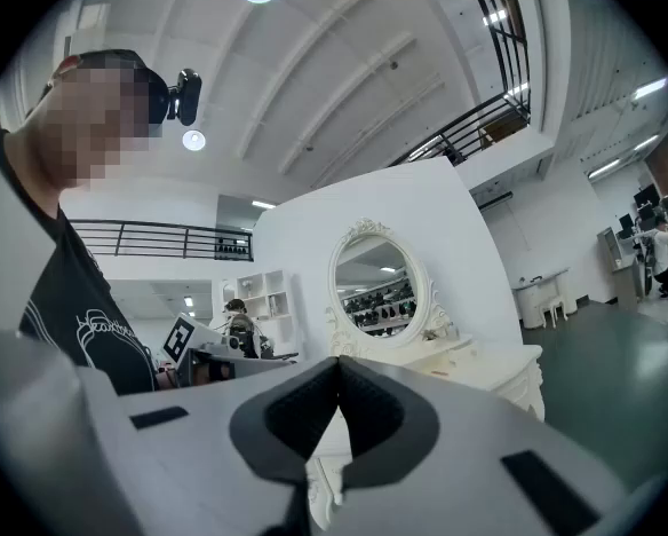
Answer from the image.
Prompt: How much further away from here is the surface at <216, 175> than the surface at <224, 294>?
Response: 1.88 m

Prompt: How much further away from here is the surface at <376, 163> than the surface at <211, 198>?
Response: 1.18 m

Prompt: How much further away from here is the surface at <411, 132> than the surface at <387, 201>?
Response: 3.00 m

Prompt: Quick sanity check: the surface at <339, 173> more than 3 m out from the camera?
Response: yes

